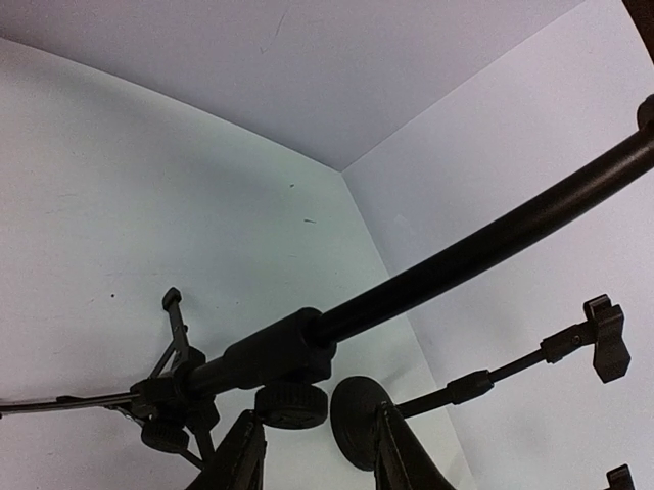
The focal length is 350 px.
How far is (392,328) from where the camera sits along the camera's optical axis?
0.525 m

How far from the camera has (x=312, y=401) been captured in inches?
3.83

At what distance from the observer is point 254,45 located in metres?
0.386

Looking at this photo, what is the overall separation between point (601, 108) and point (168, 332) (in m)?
0.692

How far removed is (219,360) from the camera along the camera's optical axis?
0.125 metres

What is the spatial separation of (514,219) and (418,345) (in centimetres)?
53.0

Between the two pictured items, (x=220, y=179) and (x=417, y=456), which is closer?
(x=417, y=456)

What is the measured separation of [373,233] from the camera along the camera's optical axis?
678 millimetres

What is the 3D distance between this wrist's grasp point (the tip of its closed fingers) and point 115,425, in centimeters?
16.0

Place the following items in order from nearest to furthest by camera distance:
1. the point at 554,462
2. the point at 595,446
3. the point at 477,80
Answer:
1. the point at 595,446
2. the point at 554,462
3. the point at 477,80

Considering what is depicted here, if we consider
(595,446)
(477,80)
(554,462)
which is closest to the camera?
(595,446)

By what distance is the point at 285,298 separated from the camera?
0.370 metres

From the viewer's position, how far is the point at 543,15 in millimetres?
460

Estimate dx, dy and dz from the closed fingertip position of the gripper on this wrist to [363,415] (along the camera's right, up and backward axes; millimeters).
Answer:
(46, -126, -242)

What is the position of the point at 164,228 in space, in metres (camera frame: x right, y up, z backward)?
(-0.138, 0.015, -0.290)

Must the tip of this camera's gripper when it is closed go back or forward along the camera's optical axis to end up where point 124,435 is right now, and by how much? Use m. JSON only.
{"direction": "forward", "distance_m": 0.080}

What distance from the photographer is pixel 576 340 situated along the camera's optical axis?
0.780ft

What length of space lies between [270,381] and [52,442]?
6.08 inches

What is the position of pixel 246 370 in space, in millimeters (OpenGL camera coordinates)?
(-24, -42, -111)

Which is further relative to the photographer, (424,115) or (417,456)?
(424,115)

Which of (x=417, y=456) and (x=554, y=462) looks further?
(x=554, y=462)

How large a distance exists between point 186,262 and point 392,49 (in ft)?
1.389

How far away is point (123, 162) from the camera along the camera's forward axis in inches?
11.22

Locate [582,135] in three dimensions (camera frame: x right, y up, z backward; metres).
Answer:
(0.442, 0.186, -0.457)

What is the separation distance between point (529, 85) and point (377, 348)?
1.734ft

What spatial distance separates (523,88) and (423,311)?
45.2 cm

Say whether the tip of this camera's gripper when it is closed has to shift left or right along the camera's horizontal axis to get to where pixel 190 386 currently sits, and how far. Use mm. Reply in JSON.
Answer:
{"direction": "left", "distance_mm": 55}
